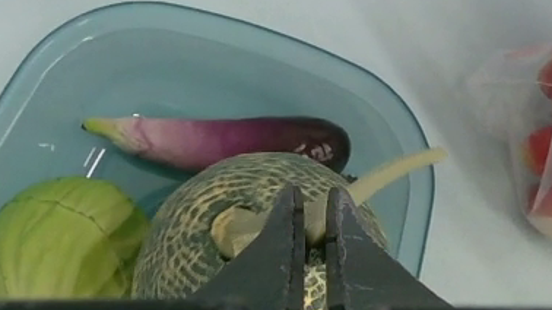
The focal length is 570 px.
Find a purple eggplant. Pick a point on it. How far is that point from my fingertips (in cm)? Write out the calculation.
Where the fingertips would meet: pixel (315, 190), depth ≈ 14.9 cm
Purple eggplant: pixel (218, 138), depth ≈ 35.7 cm
Ahead = object depth - fingertip depth = 35.7 - 14.9 = 20.8 cm
Right of the fingertips ≈ -6.3 cm
Down from the fingertips ≈ -0.8 cm
Straight-line distance = sqrt(ahead^2 + right^2 + down^2) = sqrt(20.8^2 + (-6.3)^2 + (-0.8)^2) = 21.7 cm
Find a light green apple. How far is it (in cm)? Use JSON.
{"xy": [57, 240], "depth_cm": 27.3}
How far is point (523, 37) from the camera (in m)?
0.459
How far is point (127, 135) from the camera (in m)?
0.365
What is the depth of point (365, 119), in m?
0.359
